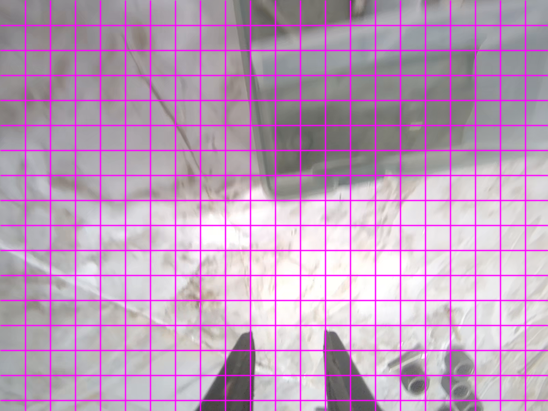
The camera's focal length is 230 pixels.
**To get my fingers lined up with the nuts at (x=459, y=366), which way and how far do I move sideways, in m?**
right: 0.156

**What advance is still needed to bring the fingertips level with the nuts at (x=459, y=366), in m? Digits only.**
0.069

